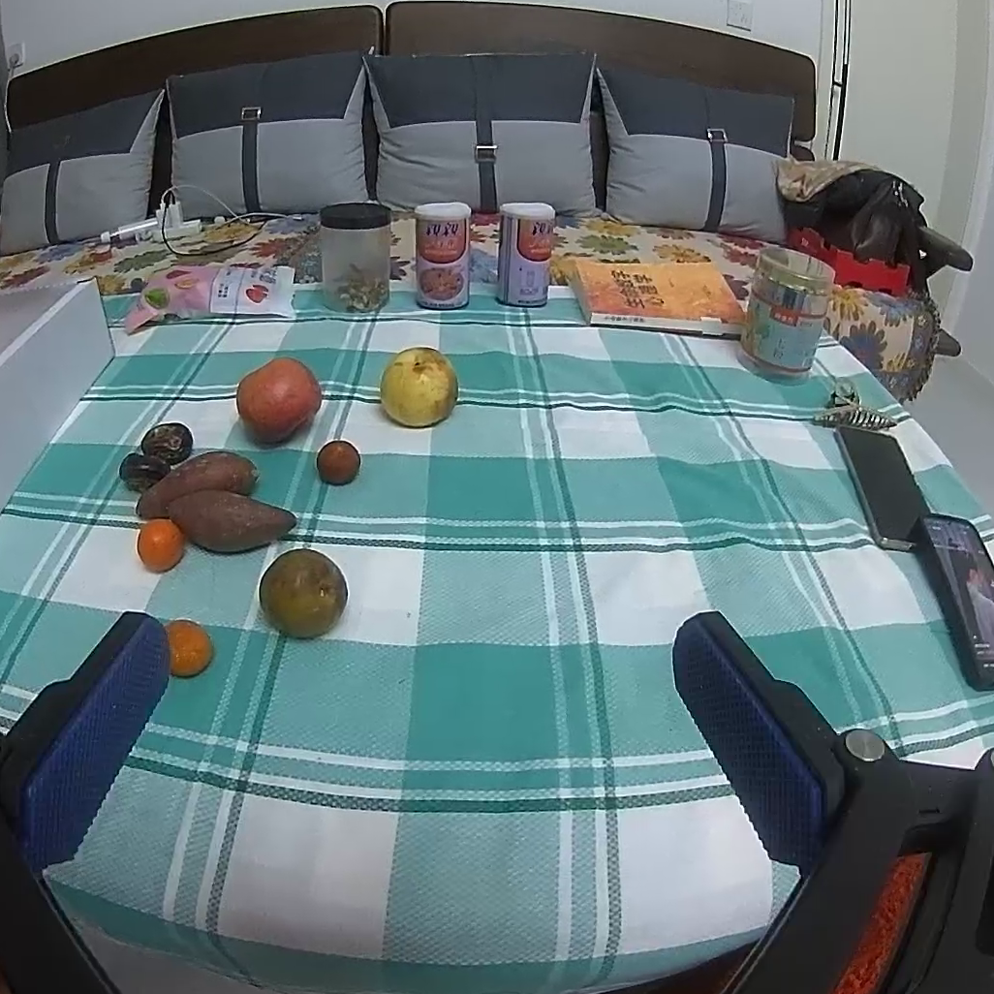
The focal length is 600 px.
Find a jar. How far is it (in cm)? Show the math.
Position in the image: (357, 231)
Edge pixels: (322, 257), (390, 257)
Apparent size = 390 − 322 = 68 px
Physical size ≈ 8.0 cm
Depth = focal length × physical size ÷ apparent size = 600 × 8.0 ÷ 68 = 70.6 cm
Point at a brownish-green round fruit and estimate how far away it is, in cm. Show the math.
Position in the image: (303, 593)
Edge pixels: (269, 566), (337, 620)
Apparent size = √((337 − 269)² + (620 − 566)²) = 87 px
Physical size ≈ 4.6 cm
Depth = focal length × physical size ÷ apparent size = 600 × 4.6 ÷ 87 = 31.7 cm
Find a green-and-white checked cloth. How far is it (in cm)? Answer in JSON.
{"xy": [470, 794], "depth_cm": 24.2}
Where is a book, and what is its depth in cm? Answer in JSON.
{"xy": [642, 295], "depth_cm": 66.7}
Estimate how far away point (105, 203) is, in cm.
137.3
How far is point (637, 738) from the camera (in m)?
0.26
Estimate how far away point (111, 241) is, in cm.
133.8
